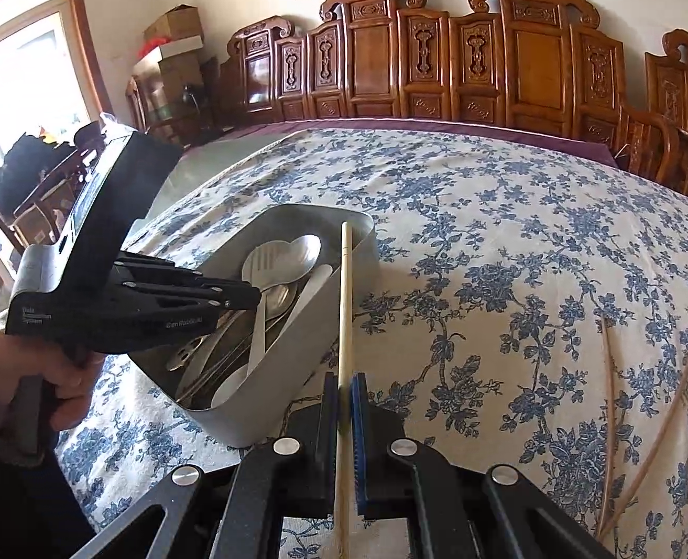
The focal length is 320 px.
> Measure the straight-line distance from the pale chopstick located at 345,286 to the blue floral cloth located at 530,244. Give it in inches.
9.2
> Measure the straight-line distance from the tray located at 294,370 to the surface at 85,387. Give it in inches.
5.4
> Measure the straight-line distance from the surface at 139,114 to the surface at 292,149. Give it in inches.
64.3
